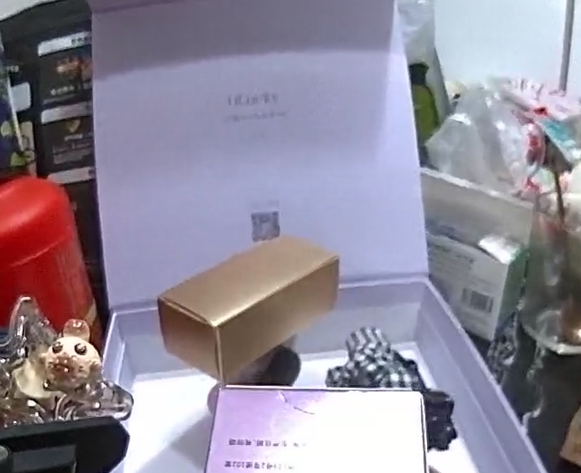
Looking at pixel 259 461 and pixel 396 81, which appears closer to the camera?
pixel 259 461

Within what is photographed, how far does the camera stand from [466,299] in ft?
1.36

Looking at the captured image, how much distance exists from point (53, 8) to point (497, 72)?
30.92 inches

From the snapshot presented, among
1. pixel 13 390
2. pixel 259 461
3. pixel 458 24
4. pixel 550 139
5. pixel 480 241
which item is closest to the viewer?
pixel 259 461

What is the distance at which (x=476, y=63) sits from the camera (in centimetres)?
94.3

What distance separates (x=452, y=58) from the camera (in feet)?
3.13

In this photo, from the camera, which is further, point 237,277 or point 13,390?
point 237,277

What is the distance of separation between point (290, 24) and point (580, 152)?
0.28 metres

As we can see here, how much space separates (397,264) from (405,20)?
31.9 cm

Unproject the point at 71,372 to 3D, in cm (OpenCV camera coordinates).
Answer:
(-6.4, 3.7, 15.0)

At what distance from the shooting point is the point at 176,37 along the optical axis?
0.38m

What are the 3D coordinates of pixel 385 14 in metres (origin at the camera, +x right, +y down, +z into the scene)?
(0.068, -0.171, 0.396)

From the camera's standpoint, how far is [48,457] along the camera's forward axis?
5.03 inches

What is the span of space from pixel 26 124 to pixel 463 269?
13.78 inches

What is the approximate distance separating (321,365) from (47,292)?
19.3 cm

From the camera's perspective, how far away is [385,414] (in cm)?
12.2

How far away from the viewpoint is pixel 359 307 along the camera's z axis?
0.39 meters

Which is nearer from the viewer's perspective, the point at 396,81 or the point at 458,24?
the point at 396,81

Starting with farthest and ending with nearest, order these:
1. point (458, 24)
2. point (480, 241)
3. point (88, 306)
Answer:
point (458, 24)
point (480, 241)
point (88, 306)

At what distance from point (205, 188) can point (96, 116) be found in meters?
0.10

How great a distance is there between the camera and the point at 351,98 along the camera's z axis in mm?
388

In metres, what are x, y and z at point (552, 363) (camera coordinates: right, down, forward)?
(0.201, 0.090, 0.385)

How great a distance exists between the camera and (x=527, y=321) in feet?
1.37
